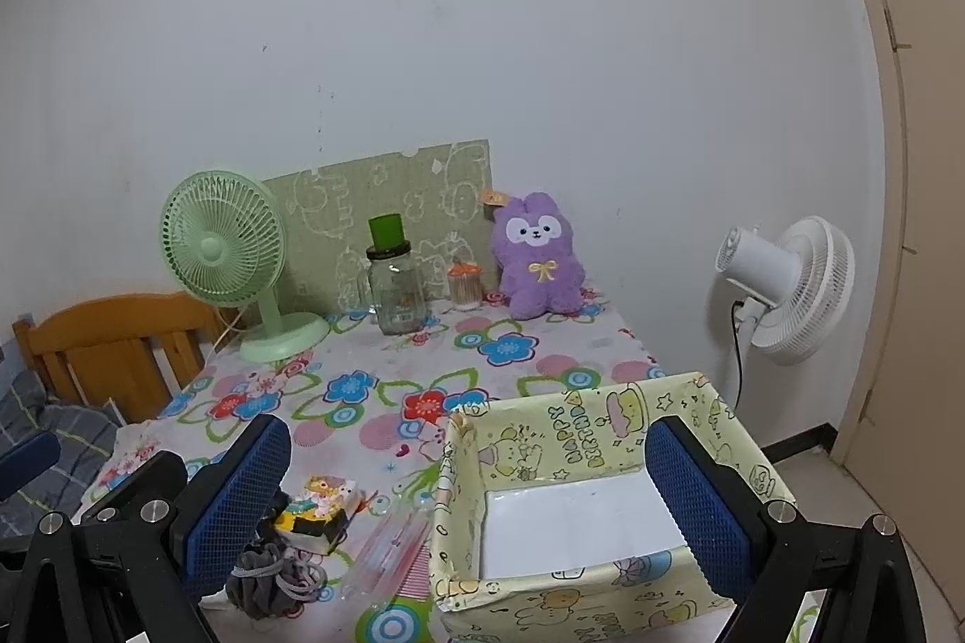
Is the wooden headboard at pixel 108,346 positioned on the right or on the left of the purple plush rabbit, as seen in the image?
Answer:
left
To reach the yellow cartoon-print storage box at pixel 587,434, which vertical direction in the picture must the purple plush rabbit travel?
Answer:
down
The purple plush rabbit wider than 7.3 cm?
Answer:
yes
Reply with right or left: which side of the yellow cartoon-print storage box at pixel 587,434 is the wooden headboard at pixel 108,346 on in the image?
Answer:
left
camera-relative depth of the yellow cartoon-print storage box at pixel 587,434 versus the wooden headboard at pixel 108,346: closer or farther?
Answer:
closer
To reach the purple plush rabbit, which is stationary, would the yellow cartoon-print storage box at pixel 587,434 move closer to the camera or farther from the camera?
Answer:
farther
